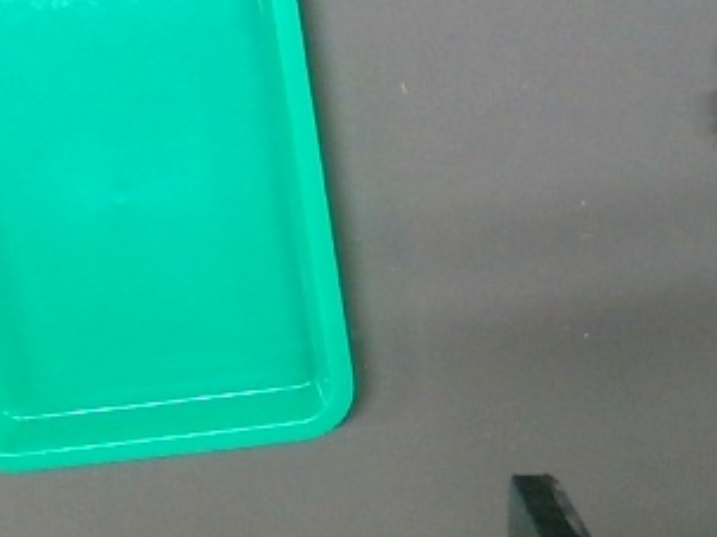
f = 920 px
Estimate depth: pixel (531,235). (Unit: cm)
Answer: 58.3 centimeters
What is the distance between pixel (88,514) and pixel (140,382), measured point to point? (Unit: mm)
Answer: 109 millimeters
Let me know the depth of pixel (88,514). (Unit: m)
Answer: 0.640 meters
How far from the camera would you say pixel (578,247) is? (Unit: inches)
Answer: 23.0 inches
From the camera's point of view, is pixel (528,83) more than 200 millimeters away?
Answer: yes
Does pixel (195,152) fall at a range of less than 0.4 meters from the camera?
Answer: no
